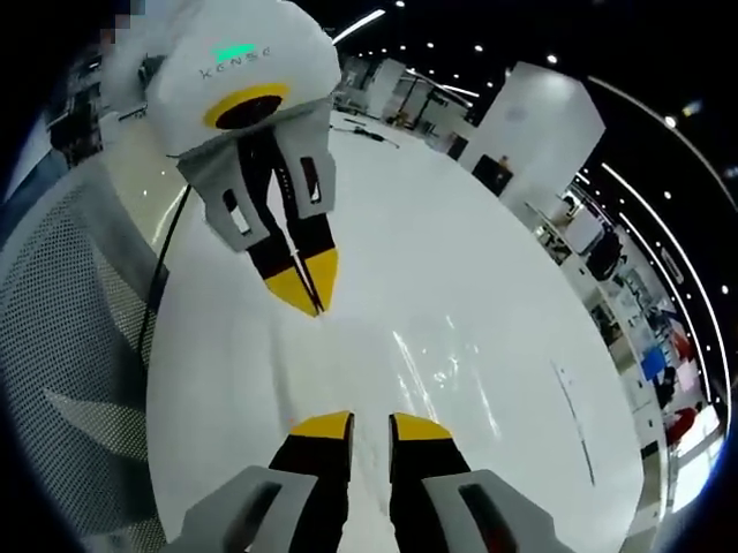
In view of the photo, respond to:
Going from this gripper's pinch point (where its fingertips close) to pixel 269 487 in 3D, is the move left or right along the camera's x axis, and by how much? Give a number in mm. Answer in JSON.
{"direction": "left", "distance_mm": 39}

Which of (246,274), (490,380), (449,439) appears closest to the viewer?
(449,439)

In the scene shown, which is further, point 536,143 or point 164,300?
point 536,143

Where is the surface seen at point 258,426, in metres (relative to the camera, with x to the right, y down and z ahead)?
(-0.087, 0.105, 0.152)

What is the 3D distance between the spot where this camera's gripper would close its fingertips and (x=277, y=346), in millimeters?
121

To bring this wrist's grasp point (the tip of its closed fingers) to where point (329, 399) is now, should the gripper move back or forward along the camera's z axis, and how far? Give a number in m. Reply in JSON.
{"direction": "forward", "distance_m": 0.063}

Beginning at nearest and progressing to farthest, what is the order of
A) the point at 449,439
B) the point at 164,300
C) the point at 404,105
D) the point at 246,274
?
the point at 449,439 → the point at 164,300 → the point at 246,274 → the point at 404,105

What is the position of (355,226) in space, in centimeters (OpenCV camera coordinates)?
(-2.4, -10.2, 36.9)

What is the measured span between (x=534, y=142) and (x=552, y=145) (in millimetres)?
208

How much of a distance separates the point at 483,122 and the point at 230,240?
314.1 cm

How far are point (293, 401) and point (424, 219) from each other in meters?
0.430

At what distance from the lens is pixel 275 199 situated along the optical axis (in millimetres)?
338

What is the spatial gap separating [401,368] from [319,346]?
86 mm

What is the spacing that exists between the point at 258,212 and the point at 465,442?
27.0cm

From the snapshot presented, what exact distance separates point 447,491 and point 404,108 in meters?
6.214

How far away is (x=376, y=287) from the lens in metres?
0.299

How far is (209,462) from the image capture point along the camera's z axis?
0.114 m

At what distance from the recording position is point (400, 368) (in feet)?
0.780

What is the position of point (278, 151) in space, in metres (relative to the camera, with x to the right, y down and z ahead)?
(-0.047, -0.071, 0.102)

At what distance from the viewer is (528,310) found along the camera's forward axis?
43.5 cm

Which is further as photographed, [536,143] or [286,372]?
[536,143]

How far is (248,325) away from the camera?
7.97 inches

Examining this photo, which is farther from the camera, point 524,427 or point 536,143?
point 536,143

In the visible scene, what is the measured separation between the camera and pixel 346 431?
0.270ft

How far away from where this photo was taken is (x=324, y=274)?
14.9cm

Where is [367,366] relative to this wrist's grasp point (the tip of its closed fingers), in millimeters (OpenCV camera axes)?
(-15, 17, 97)

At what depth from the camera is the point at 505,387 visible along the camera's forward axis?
0.895 feet
